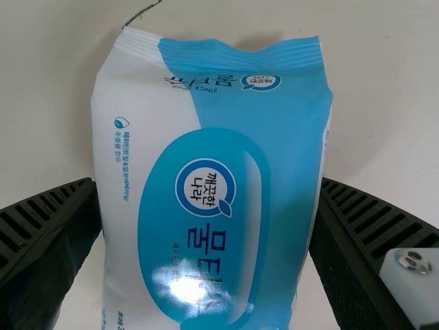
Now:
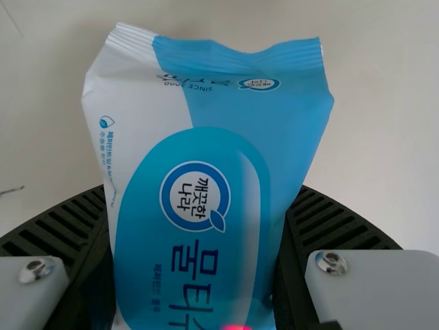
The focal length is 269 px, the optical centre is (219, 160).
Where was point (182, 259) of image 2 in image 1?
moved
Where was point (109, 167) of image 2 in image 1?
moved
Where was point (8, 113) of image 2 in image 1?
out of view
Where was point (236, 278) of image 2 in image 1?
moved
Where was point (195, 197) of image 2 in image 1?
moved
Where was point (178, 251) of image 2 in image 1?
moved
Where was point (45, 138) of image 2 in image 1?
out of view
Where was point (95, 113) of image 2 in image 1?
moved
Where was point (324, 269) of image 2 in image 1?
on the gripper
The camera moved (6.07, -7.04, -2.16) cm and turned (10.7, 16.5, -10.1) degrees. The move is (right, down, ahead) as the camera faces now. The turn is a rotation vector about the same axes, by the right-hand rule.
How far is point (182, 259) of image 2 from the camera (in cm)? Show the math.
Same point in image 1: it moved, so can't triangulate
Estimated depth ≈ 8.1 cm
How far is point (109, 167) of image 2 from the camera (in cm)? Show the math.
Same point in image 1: it moved, so can't triangulate
Estimated depth ≈ 8.1 cm
